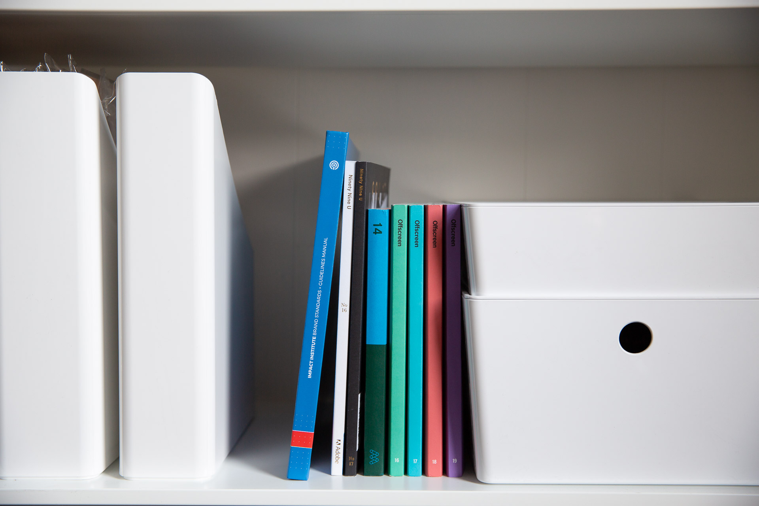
### Determine the length of the white magazine file holder seen at (180,282).
A) 172 mm B) 95 mm C) 311 mm D) 53 mm
C

### 180 mm wide hole, the white magazine file holder seen at (180,282) pass or not
A) No B) Yes
B

### Determine the length of the blue book seen at (317,303).
A) 551 mm B) 286 mm C) 1061 mm D) 2042 mm
B

### Say the depth of the white magazine file holder seen at (180,282).
A) 52 mm B) 108 mm C) 463 mm D) 223 mm
C

### distance camera the purple magazine
A) 107 mm B) 49 mm C) 233 mm D) 510 mm
D

### Whats the length of the purple magazine
A) 90 mm B) 144 mm C) 231 mm D) 369 mm
C

### Depth of the blue book seen at (317,303) from the viewer?
A) 300 mm B) 496 mm C) 821 mm
B

